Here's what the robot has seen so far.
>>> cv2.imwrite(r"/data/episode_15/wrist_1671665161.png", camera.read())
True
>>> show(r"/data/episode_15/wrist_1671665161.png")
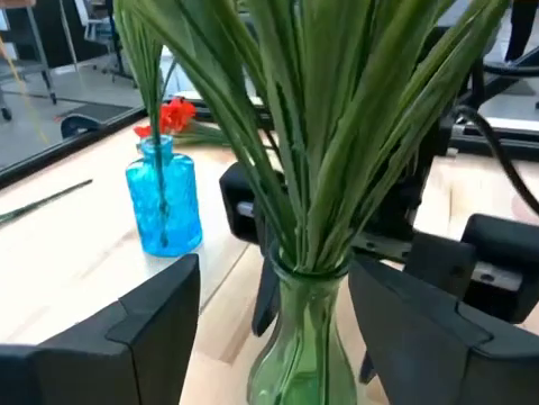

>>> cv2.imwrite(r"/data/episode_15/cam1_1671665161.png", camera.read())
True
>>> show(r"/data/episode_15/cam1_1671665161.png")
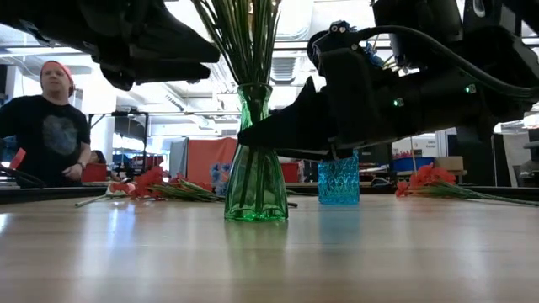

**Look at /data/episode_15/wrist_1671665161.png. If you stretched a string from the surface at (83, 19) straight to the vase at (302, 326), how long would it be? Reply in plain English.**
From the surface at (83, 19) to the vase at (302, 326) it is 534.0 centimetres.

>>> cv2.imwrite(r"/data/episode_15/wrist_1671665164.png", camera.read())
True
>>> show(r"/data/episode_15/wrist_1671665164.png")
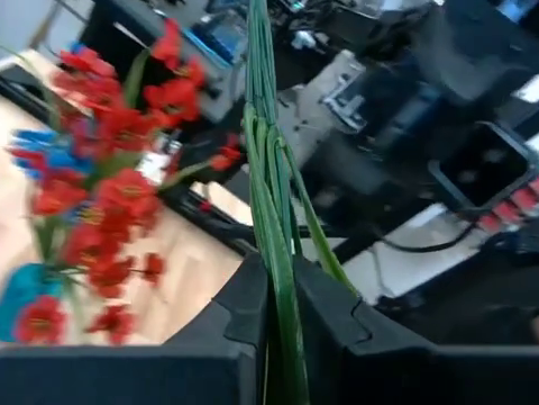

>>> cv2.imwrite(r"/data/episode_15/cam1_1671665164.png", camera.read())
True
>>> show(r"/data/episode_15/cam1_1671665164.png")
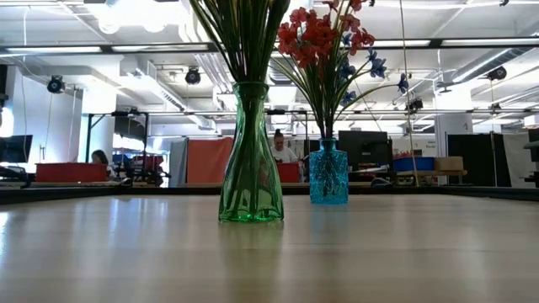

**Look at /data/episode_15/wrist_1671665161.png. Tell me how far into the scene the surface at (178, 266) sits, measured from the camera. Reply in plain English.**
In camera coordinates, the surface at (178, 266) has a depth of 9.4 centimetres.

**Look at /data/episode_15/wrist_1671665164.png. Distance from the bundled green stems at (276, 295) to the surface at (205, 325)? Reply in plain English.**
Between the surface at (205, 325) and the bundled green stems at (276, 295), the distance is 2.7 centimetres.

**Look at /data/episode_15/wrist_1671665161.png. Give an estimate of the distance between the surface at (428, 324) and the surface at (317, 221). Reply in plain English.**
The distance from the surface at (428, 324) to the surface at (317, 221) is 5.4 centimetres.

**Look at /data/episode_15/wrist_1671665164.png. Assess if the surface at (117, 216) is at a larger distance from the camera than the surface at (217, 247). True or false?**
false

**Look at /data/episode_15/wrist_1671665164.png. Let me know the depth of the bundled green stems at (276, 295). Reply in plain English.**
The camera sees the bundled green stems at (276, 295) at a depth of 8.8 centimetres.

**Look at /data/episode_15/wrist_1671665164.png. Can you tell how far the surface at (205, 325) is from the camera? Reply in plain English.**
The camera sees the surface at (205, 325) at a depth of 6.4 centimetres.

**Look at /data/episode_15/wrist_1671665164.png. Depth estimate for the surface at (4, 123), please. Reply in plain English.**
Looking through the camera, the surface at (4, 123) is about 57.9 centimetres away.

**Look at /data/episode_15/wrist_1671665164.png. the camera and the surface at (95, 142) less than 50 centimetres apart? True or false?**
true

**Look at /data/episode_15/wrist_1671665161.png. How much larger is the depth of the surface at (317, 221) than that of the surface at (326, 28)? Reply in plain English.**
How much farther the surface at (317, 221) is than the surface at (326, 28) from the camera: 3.4 centimetres.

